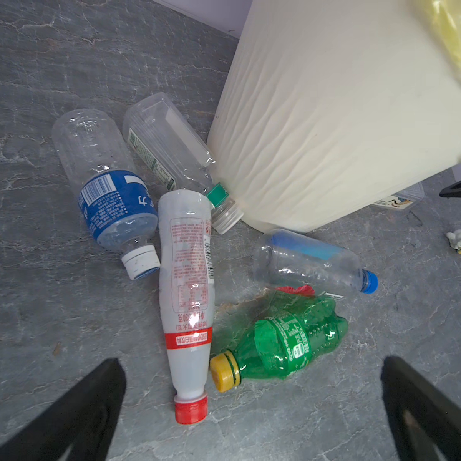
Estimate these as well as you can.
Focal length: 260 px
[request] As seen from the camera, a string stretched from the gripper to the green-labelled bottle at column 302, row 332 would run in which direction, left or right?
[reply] right
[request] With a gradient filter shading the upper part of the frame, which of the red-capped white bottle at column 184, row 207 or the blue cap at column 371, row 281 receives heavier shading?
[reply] the red-capped white bottle
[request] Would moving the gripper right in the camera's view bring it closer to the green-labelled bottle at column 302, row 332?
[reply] yes
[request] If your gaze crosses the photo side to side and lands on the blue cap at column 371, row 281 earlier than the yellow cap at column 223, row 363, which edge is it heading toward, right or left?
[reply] left
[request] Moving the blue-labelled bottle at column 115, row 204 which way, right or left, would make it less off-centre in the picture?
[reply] right
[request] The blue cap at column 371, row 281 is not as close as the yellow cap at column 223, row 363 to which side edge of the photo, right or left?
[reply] left
